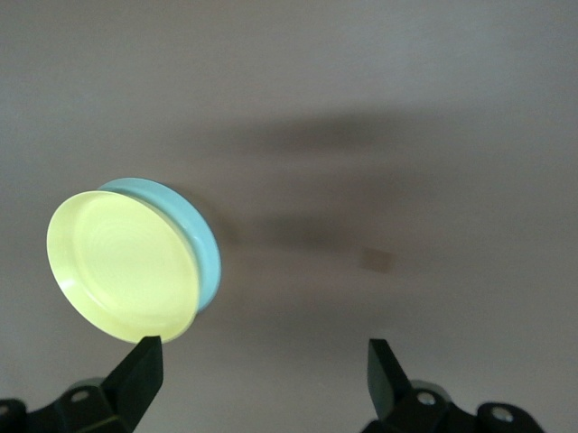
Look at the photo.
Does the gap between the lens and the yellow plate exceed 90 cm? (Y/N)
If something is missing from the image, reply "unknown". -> N
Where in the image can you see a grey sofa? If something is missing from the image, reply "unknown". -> unknown
